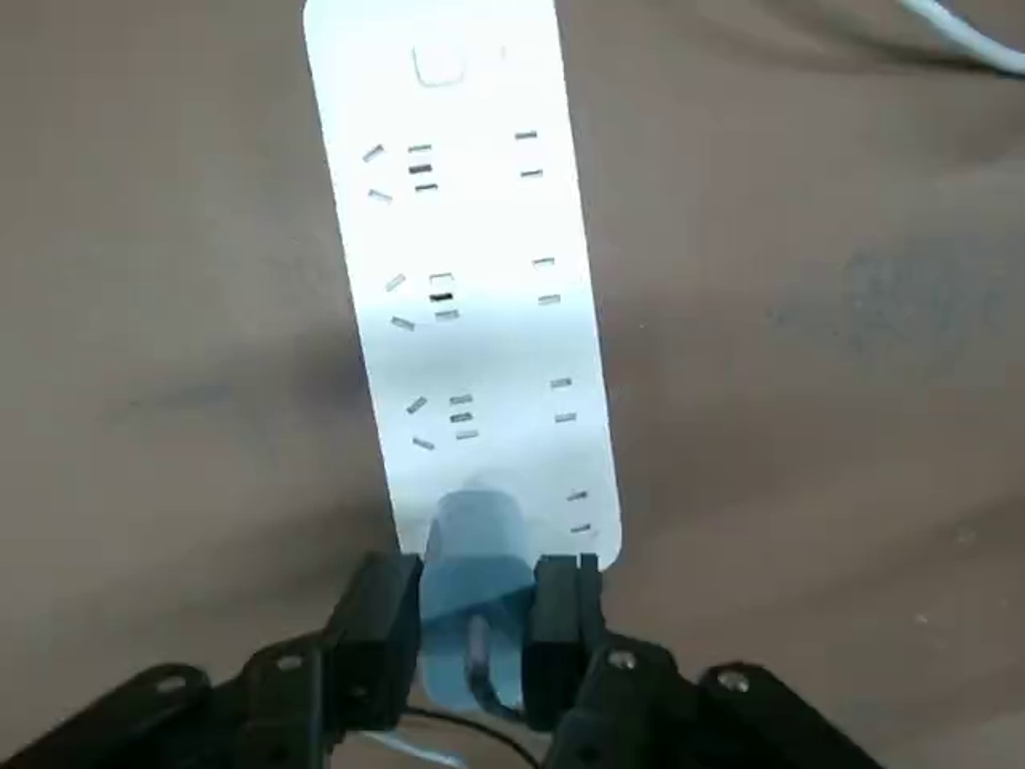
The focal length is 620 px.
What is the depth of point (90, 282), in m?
0.211
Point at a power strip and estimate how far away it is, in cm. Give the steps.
Position in the image: (466, 271)
Opposite edges: (353, 297), (588, 266)
Span in the image = sqrt((588 - 353)^2 + (297 - 266)^2) = 237 px
Actual span ≈ 8.0 cm
Depth = focal length * actual span / span in the image = 620 * 8.0 / 237 = 20.9 cm
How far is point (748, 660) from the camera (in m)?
0.269
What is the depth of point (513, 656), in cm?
13.5
